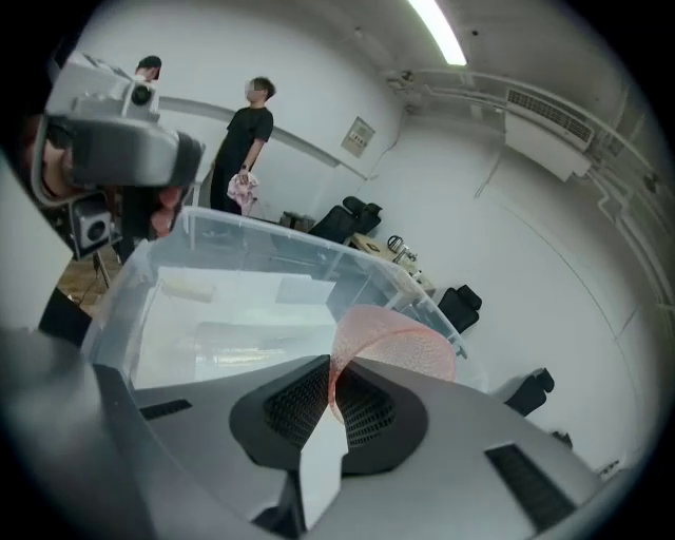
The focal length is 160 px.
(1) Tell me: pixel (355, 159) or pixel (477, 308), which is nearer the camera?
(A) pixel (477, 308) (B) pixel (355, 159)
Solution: (A)
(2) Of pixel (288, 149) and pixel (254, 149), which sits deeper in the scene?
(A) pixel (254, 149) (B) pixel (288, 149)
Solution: (B)
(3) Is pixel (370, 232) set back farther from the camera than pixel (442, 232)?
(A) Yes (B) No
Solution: (A)
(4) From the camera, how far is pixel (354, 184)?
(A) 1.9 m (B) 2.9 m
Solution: (B)
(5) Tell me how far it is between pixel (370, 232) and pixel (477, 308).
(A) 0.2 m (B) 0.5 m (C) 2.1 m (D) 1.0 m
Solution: (C)
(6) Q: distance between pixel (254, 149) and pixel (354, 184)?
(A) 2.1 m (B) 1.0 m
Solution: (A)
